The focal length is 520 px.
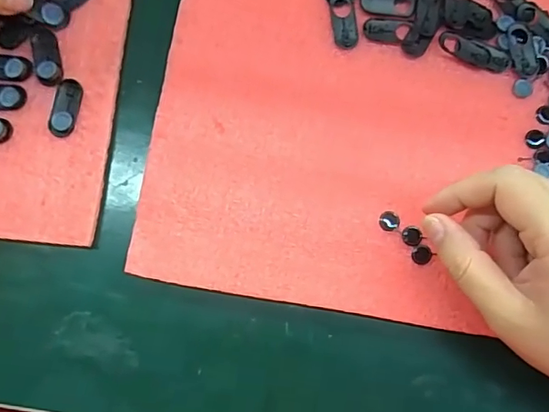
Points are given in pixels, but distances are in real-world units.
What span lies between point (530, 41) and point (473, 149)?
0.071 m

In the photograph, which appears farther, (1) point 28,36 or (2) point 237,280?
(1) point 28,36

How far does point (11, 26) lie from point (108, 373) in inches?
7.82

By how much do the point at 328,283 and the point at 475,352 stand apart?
9.0 centimetres

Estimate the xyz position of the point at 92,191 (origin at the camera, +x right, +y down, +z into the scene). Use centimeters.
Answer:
(-9.7, -0.7, 29.5)

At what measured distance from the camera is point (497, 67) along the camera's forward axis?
286mm

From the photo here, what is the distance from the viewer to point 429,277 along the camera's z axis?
274 mm

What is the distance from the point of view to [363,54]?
0.970 feet

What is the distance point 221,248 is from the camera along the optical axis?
28.4 cm

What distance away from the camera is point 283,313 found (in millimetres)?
283

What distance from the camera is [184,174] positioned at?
292 millimetres

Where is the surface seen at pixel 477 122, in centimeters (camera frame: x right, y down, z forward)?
(11.5, -4.7, 28.5)

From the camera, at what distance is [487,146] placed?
28.2 centimetres

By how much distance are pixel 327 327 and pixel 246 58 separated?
157 mm

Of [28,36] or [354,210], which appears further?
[28,36]

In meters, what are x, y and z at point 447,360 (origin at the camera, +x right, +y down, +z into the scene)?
(0.095, 0.085, 0.272)

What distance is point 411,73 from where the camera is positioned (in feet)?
0.958

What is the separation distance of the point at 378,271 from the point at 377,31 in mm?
136

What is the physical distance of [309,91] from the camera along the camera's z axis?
295 millimetres

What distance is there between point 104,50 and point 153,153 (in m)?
0.065
